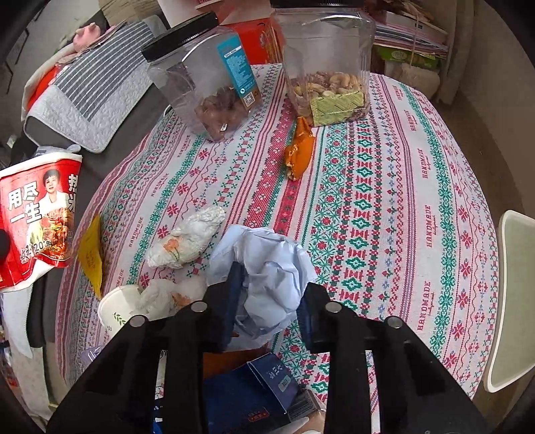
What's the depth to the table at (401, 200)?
16 cm.
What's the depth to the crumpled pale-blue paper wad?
10 cm.
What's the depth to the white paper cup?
13 cm.
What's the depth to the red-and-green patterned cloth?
17 cm.
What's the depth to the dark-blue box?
8 cm.
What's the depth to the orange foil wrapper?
20 cm.
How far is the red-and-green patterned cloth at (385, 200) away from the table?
2 cm.
